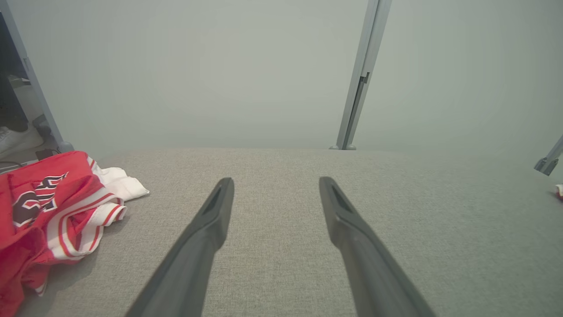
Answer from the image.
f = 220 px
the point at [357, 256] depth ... 3 in
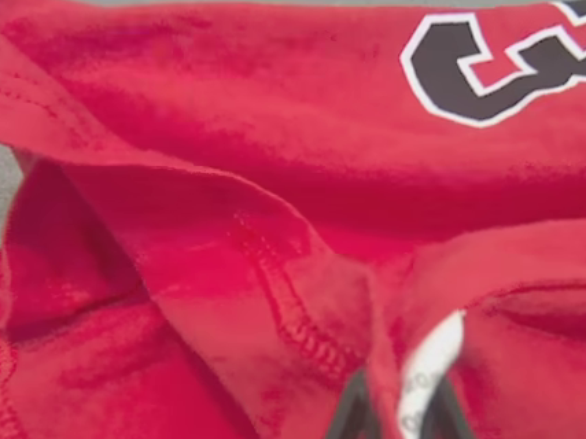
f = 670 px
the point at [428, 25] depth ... 8 in
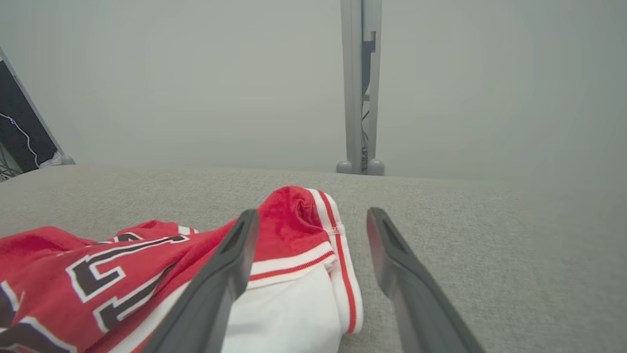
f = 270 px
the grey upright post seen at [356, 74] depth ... 22 in
